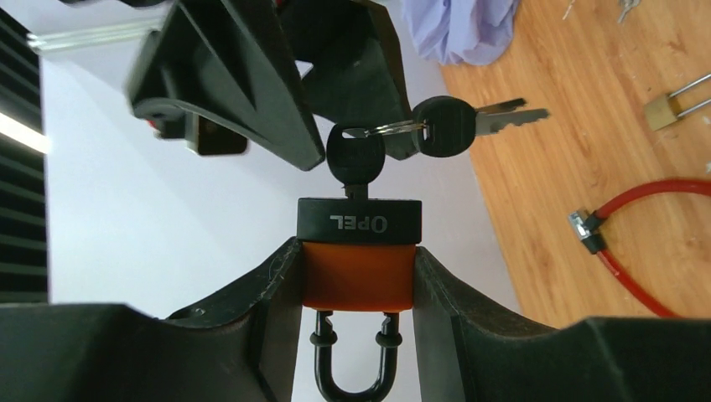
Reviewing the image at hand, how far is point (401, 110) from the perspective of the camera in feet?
0.552

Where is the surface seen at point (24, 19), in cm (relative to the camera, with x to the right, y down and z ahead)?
(-75.6, -41.5, 80.6)

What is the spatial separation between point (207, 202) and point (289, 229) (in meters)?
0.191

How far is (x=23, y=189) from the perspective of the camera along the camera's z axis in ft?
6.862

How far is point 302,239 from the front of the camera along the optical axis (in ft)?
0.428

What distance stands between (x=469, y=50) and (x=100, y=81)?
0.837 m

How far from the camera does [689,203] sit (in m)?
0.358

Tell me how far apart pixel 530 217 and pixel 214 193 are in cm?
64.6

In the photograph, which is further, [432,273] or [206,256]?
[206,256]

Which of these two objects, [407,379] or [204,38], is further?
[407,379]

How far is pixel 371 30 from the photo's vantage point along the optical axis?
0.176m

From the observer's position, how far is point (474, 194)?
82.2 centimetres

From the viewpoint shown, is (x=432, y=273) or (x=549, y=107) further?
(x=549, y=107)

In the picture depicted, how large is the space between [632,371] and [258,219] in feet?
2.602

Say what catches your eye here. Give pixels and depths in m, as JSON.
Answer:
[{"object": "orange padlock", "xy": [359, 219], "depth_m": 0.128}, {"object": "black-headed key", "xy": [355, 156], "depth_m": 0.134}, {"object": "small brass padlock", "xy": [662, 109], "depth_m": 0.350}]

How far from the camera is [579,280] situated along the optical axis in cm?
54.5

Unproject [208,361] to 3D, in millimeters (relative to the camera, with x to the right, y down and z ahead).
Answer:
(-23, 23, 53)

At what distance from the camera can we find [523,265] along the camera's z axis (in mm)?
701
